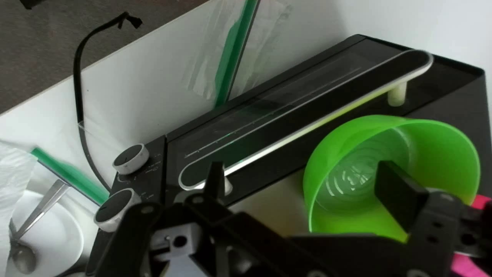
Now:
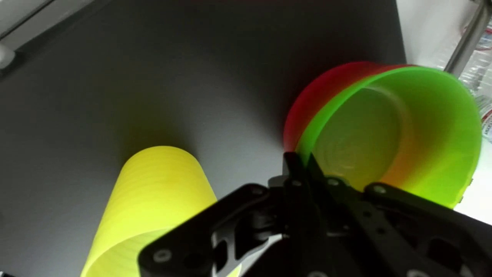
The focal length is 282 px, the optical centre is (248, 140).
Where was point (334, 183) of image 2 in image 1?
on the gripper
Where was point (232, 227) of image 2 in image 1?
on the gripper
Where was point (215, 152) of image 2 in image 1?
hidden
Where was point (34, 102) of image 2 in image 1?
hidden
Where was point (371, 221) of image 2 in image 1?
on the gripper
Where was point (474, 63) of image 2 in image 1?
out of view
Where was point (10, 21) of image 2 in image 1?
[165, 125]
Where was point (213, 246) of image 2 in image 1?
on the gripper
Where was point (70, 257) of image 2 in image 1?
out of view
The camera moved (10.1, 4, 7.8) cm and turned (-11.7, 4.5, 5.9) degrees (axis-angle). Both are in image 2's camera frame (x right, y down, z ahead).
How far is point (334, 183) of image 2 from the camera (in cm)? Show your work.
Match in image 1: it moves with the camera, so can't triangulate
Depth ≈ 12.6 cm
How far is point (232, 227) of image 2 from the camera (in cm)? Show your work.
Match in image 1: it moves with the camera, so can't triangulate
Depth ≈ 10.2 cm
